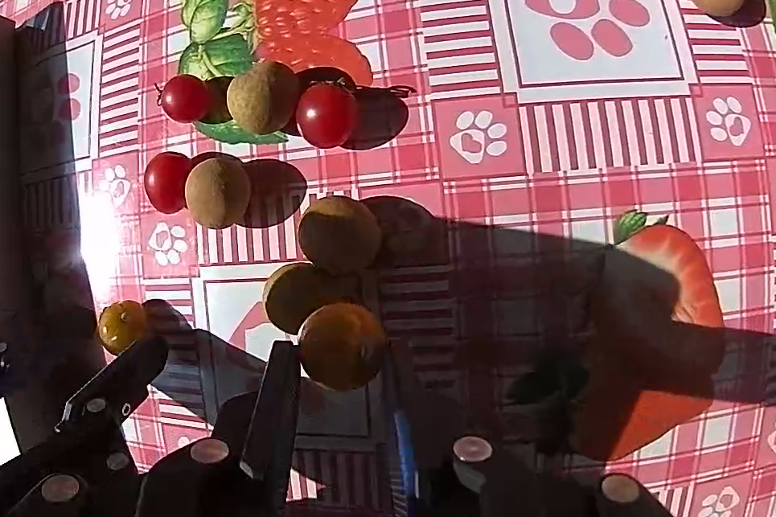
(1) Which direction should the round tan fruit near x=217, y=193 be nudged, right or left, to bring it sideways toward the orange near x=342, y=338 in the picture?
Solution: Right
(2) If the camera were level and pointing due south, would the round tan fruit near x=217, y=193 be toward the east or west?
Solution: East
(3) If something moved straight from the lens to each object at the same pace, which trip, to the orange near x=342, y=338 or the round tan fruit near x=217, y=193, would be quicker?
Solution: The orange
